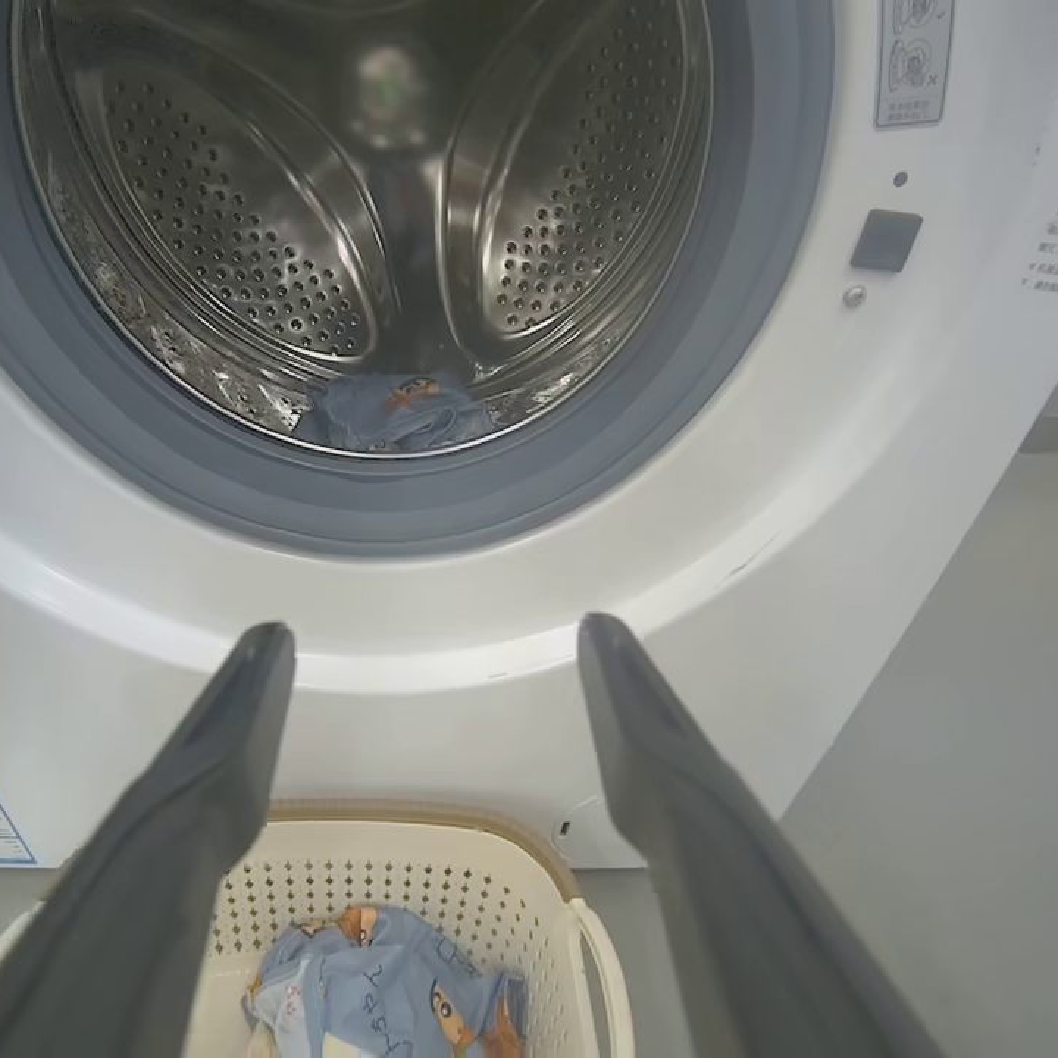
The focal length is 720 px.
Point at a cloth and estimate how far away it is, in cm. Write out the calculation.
Location: (368, 979)
Edges: (253, 981), (522, 981)
Span in the image = 522 − 253 = 269 px
Real span ≈ 15.4 cm
Depth = focal length × real span / span in the image = 720 × 15.4 / 269 = 41.2 cm
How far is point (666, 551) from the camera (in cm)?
34.9
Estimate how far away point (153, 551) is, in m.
0.332
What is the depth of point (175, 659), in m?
0.353
